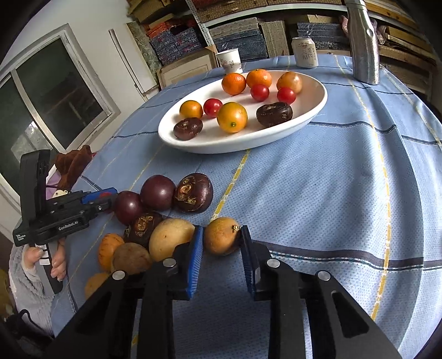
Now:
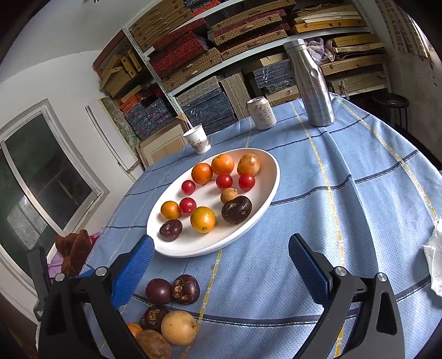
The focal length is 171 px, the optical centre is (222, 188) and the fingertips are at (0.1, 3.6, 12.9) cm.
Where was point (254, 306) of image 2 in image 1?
[286, 227]
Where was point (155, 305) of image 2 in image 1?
[149, 211]
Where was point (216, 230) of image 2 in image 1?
[246, 131]
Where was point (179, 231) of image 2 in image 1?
[198, 129]
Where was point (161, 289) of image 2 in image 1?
[161, 188]
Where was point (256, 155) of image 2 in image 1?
[299, 76]
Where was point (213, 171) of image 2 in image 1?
[247, 83]
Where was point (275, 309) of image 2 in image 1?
[313, 237]
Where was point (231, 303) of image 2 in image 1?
[253, 218]
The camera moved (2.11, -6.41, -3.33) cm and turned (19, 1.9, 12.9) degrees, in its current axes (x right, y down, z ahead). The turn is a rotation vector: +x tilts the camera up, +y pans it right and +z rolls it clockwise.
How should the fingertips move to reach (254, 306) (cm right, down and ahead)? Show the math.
Same point in image 1: (286, 227)
Lens distortion: significant, but it mostly cancels in the depth
With the camera's turn undone = (286, 227) rotated by (-19, -1.9, -12.9) degrees = (302, 275)
Disparity in x = 302 - 254 = 48 px
Pixels from centre = 302 - 222 = 80 px
Depth = (focal length × move right - pixels from centre × move ahead) / disparity = (171 × 2.11 - 80 × (-3.33)) / 48 = (360.81 - (-266.4)) / 48 = 627.21 / 48 = 13.1 cm
Right of the camera ≈ 3.1 cm
Down from the camera ≈ 11.2 cm
Offset = (right, down, depth) - fingertips = (3.1, 11.2, 13.1) - (0.1, 3.6, 12.9) = (3.0, 7.6, 0.2) cm
Between the fingers? no
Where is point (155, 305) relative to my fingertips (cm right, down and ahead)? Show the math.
Same point in image 1: (149, 211)
Lens distortion: too large to triangulate
Estimated depth ≈ 17.4 cm
Right of the camera ≈ -8.8 cm
Down from the camera ≈ 15.6 cm
Offset = (right, down, depth) - fingertips = (-8.8, 15.6, 17.4) - (0.1, 3.6, 12.9) = (-8.9, 12.0, 4.5) cm
Between the fingers? no
